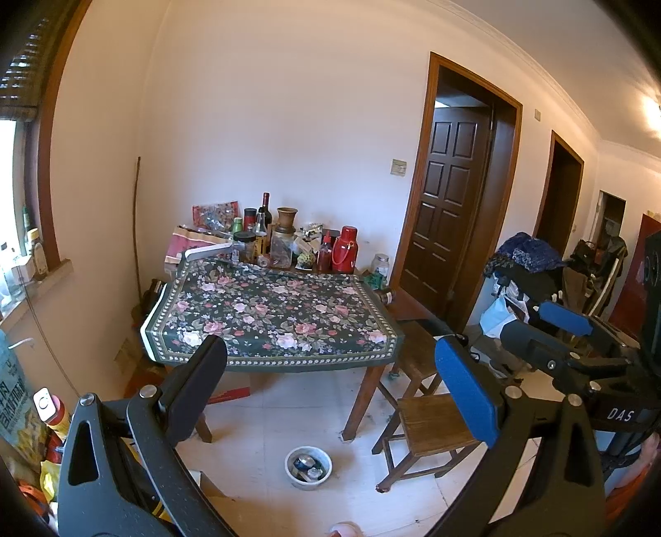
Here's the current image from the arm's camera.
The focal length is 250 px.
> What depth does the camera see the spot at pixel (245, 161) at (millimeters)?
That's 1128 millimeters.
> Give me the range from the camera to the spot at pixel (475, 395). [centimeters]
Looks like 7.9 centimeters.
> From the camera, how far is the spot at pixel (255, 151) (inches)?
Maybe 44.0 inches.
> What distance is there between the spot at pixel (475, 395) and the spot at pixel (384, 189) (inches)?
It's about 53.5 inches.
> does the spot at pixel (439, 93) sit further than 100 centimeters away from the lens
yes
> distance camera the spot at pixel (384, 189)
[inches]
Roughly 52.4 inches from the viewpoint.
